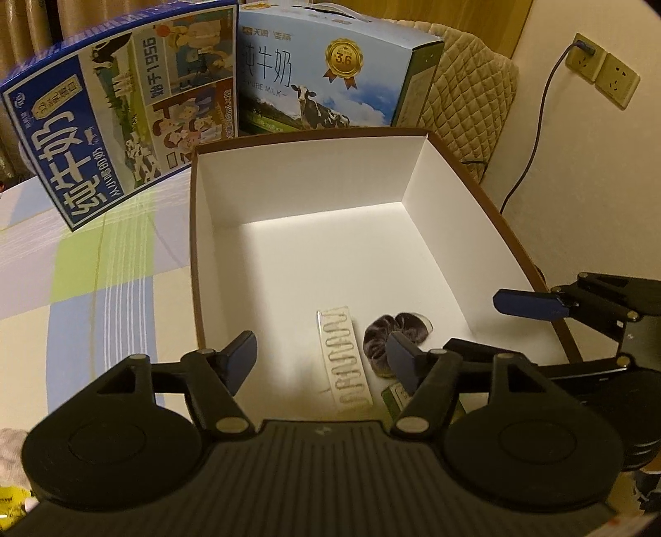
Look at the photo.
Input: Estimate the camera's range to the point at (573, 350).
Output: 6.8in
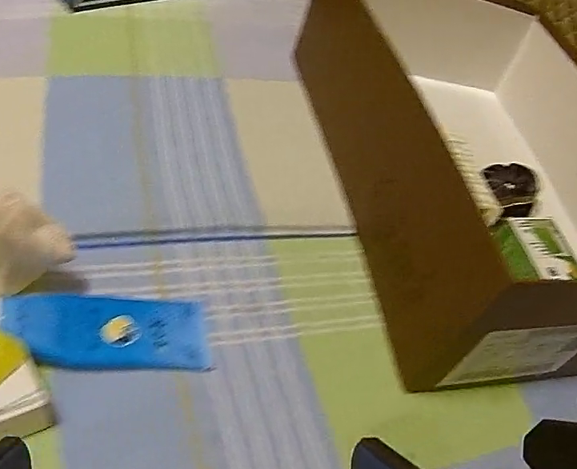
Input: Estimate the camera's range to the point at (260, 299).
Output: 14.3in
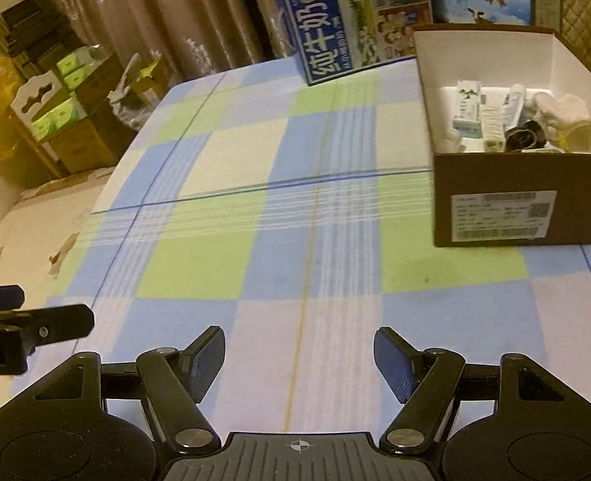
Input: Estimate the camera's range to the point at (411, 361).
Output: 3.7in
